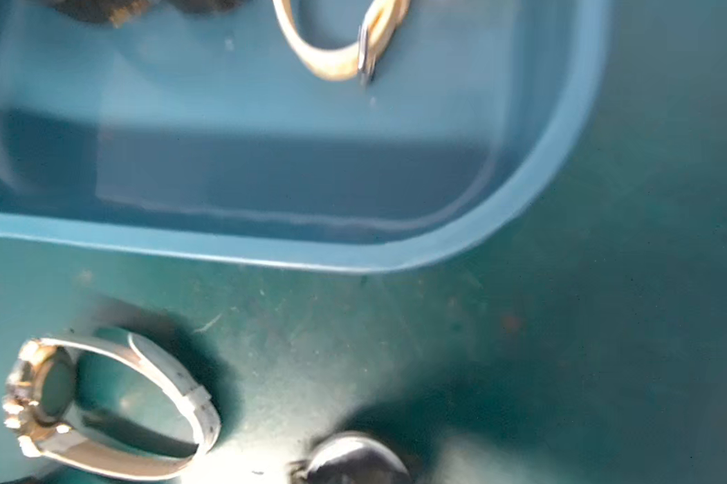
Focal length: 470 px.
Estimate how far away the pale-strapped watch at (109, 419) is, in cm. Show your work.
True size ≈ 5.1 cm
Endpoints: (96, 473), (131, 333)
Size in pixels = √((131 - 96)² + (473 - 333)²) = 144 px
Distance = focal length · true size / size in pixels = 470 · 5.1 / 144 = 16.6 cm
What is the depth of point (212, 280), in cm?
17.5
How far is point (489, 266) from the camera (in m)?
0.155
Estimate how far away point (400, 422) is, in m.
0.155
